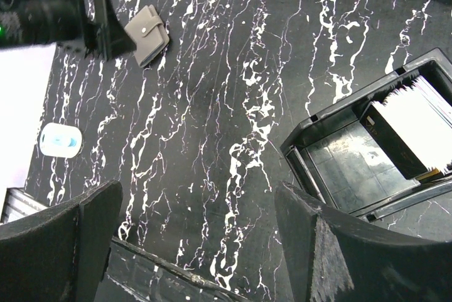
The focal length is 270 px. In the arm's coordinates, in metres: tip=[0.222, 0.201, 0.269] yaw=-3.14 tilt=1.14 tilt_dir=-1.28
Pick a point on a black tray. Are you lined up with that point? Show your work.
Black tray: pixel (345, 171)
Where the gripper would land if lowered vertically: (300, 195)
Offset right in the image: about 0.057 m
Offset up in the image: about 0.029 m
Image right, in the arm's axes = (cos(yaw), sin(yaw)) = (cos(-3.14), sin(-3.14)) = (-1.000, -0.002)
Image up, in the arm's axes = (-sin(yaw), cos(yaw)) = (0.002, -1.000)
Move = offset right * image right + offset up * image up = 0.057 * (-1.000, -0.002) + 0.029 * (0.002, -1.000) = (-0.057, -0.029) m
New position = tip + move = (0.222, 0.201) + (-0.057, -0.029) = (0.165, 0.172) m
Distance to move = sqrt((-0.057)^2 + (-0.029)^2) = 0.064 m
Lined up (within 0.02 m)? 0.064 >= 0.02, so no
